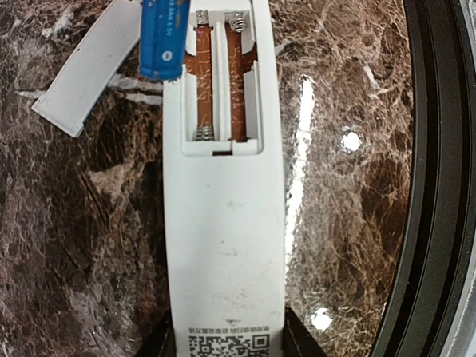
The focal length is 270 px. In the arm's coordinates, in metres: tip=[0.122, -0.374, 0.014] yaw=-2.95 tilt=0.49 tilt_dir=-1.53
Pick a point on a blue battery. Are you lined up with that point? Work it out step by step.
Blue battery: at (164, 18)
Where the gripper would land: (229, 321)
Offset right in the image ≈ -0.015 m
Offset up in the image ≈ 0.083 m
Image right, in the arm's axes = (cos(yaw), sin(yaw)) = (cos(-2.95), sin(-2.95)) = (-0.982, -0.190)
Image up, in the arm's axes = (-sin(yaw), cos(yaw)) = (0.190, -0.982)
Move = offset right × image right + offset up × image up = -0.015 × (-0.982, -0.190) + 0.083 × (0.190, -0.982) = (0.030, -0.079) m
New position = tip + move = (0.122, -0.374) + (0.030, -0.079) = (0.152, -0.453) m
Distance to move = √(0.030² + (-0.079)²) = 0.085 m
Lined up (within 0.02 m)? 0.085 ≥ 0.02, so no
